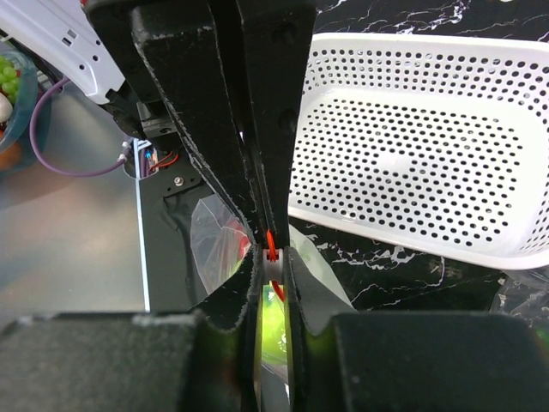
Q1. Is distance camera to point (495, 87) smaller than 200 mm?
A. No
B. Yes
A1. A

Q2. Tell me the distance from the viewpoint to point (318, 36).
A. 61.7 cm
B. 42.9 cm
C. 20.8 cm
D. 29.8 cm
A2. B

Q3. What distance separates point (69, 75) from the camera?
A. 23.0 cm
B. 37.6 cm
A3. B

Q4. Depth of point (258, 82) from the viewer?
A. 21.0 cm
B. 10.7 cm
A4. B

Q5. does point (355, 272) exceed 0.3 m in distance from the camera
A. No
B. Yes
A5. B

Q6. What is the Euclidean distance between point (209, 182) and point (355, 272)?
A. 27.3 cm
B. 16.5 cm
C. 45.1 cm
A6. A

